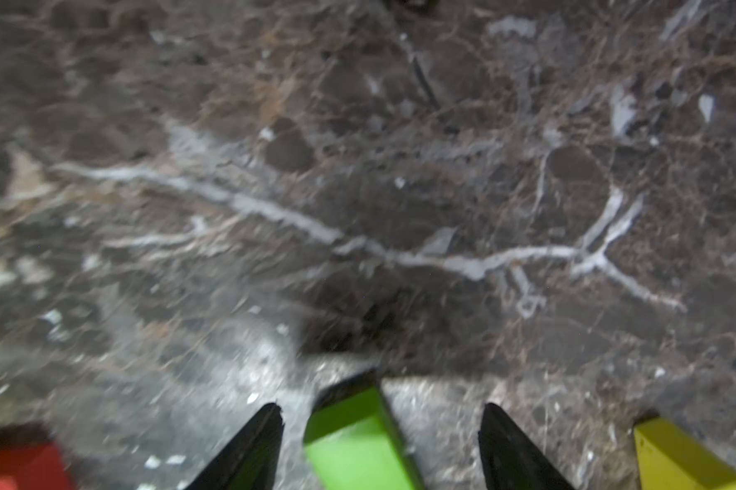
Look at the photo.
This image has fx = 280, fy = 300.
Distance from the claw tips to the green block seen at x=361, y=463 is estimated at 2.1 cm.
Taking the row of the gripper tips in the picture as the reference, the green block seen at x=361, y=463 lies below it.
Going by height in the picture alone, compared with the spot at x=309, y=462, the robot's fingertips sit higher.
